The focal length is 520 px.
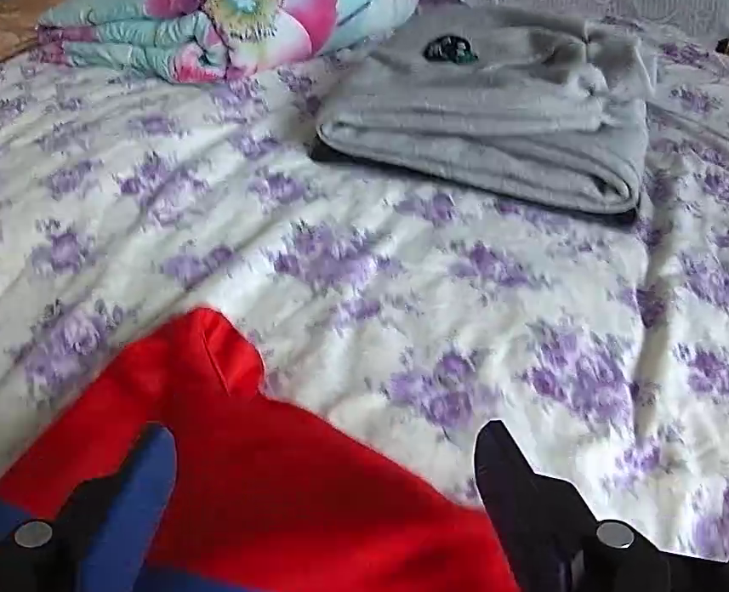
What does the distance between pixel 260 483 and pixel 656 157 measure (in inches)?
19.93

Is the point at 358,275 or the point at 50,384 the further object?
the point at 358,275

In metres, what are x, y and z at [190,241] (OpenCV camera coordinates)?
(-0.110, -0.035, 0.319)

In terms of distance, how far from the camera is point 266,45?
508 mm

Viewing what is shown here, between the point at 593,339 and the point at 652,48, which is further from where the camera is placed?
the point at 652,48

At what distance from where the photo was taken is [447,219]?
35.1 cm

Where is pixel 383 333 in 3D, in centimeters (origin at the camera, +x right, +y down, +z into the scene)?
(0.9, 1.8, 26.2)

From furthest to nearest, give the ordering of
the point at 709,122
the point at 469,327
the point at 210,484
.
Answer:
1. the point at 709,122
2. the point at 469,327
3. the point at 210,484

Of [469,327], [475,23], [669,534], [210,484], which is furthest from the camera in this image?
[475,23]

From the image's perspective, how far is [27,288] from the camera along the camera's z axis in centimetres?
27.2

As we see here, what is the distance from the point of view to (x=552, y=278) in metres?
0.305

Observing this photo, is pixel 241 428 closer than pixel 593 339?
Yes

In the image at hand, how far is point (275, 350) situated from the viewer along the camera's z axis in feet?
0.826

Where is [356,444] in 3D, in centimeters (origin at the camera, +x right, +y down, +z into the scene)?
(-0.2, 4.9, 16.9)

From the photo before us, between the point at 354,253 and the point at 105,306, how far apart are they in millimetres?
149

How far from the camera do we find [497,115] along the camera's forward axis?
341 millimetres

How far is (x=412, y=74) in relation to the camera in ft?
1.270

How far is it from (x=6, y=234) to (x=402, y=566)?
0.321m

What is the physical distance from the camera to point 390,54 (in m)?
0.420

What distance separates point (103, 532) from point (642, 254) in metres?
0.377

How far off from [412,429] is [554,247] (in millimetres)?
182

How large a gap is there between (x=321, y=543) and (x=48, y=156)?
0.399m

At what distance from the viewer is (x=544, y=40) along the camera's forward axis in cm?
37.1
